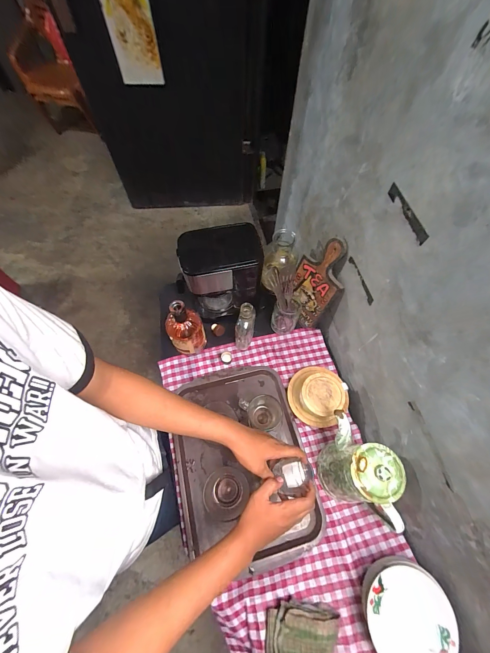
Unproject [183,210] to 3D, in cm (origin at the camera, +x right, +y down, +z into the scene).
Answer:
(-47.8, -90.0, 207.3)

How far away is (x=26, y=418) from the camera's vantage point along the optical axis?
224 millimetres

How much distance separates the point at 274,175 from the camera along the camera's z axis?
2.509m

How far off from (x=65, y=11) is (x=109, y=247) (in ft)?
3.649

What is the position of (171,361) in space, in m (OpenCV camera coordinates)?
(-0.213, 0.103, 0.778)

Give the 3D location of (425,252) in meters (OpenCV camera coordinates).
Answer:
(0.279, -0.114, 0.413)

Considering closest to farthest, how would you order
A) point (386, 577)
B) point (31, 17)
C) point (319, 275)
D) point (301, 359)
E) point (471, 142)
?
point (471, 142)
point (386, 577)
point (319, 275)
point (301, 359)
point (31, 17)

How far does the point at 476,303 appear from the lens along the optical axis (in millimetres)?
348

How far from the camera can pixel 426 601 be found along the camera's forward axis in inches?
19.11

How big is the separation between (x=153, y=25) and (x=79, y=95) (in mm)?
1199

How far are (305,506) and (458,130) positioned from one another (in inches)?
23.16

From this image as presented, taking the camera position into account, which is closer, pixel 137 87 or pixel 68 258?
pixel 137 87

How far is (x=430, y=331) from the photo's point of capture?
17.13 inches

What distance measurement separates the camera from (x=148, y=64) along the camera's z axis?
119.6 cm

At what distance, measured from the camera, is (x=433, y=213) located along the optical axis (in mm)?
393

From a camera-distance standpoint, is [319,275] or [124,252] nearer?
[319,275]

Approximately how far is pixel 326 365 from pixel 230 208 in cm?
173.5

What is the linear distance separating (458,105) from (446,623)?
811 millimetres

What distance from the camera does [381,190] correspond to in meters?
0.492

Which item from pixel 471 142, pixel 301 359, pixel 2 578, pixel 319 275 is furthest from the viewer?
pixel 301 359

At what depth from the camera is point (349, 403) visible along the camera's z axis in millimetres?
721

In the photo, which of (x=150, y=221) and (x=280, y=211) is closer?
(x=280, y=211)

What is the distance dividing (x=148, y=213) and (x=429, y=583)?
90.76 inches
